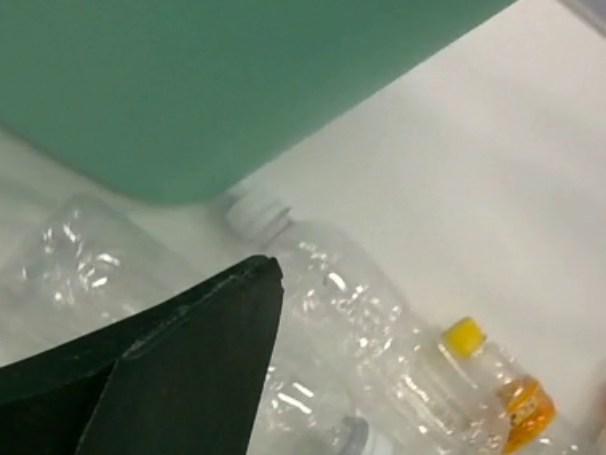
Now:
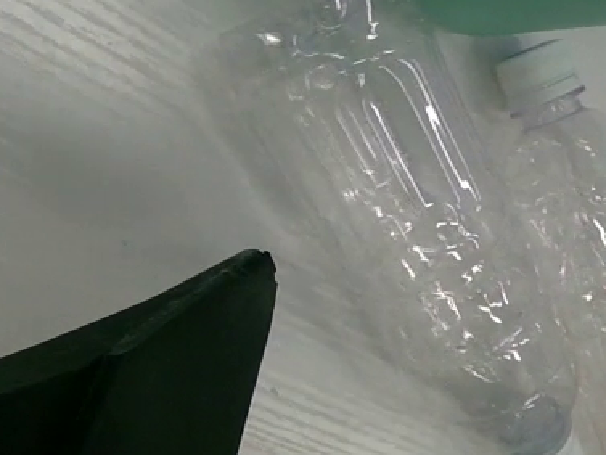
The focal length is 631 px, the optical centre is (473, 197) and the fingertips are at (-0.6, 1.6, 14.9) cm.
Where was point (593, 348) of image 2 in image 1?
[363, 372]
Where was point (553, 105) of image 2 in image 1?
[271, 226]
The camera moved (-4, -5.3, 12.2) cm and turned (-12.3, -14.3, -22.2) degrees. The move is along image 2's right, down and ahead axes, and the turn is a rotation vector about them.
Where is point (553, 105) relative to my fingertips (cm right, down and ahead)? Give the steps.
Same point in image 1: (271, 226)
Lens distortion: small
Without the rotation = (271, 226) rotated by (12.3, 14.3, 22.2) degrees = (459, 46)
Shift in x = 459 - 553 = -94 px
Pixels from centre = 459 - 473 = -14 px
Depth = (focal length * move right - pixels from centre * move ahead) / shift = (631 * (-4) - (-14) * 12.2) / (-94) = (-2524 - (-170.8)) / (-94) = -2353.2 / (-94) = 25.0 cm
Right of the camera = (x - centre x) * depth / focal length = (553 - 473) * 25.0 / 631 = 3.2 cm
Down from the camera = (y - centre y) * depth / focal length = (105 - 197) * 25.0 / 631 = -3.6 cm
From the fingertips = (right, down, depth) - fingertips = (3.2, -3.6, 25.0) - (-0.6, 1.6, 14.9) = (3.8, -5.2, 10.1) cm
Would closing now pinch that exact spot? no
